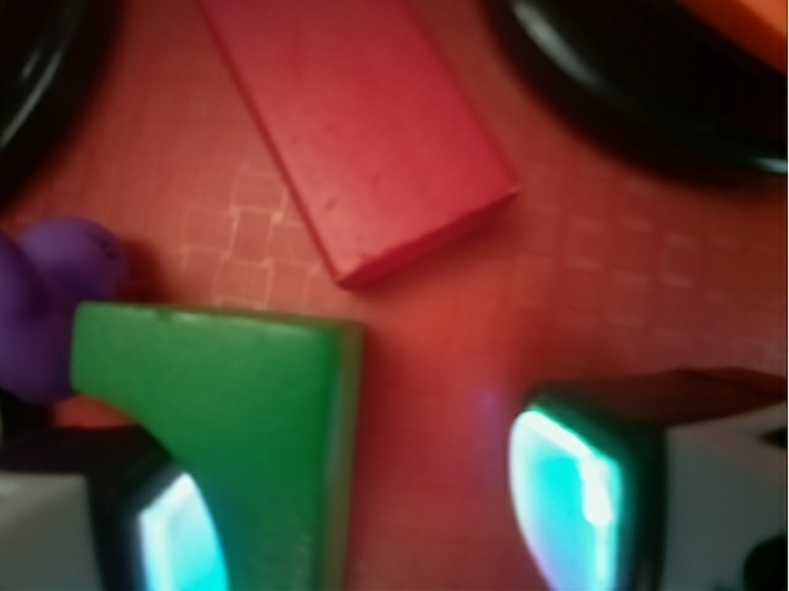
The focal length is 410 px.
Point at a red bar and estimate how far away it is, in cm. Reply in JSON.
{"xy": [358, 122], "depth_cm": 5.6}
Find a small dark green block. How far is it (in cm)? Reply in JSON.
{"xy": [247, 405], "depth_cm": 4.1}
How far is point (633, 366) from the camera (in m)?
0.07
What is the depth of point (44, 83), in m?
0.07
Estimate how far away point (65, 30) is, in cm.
6.6
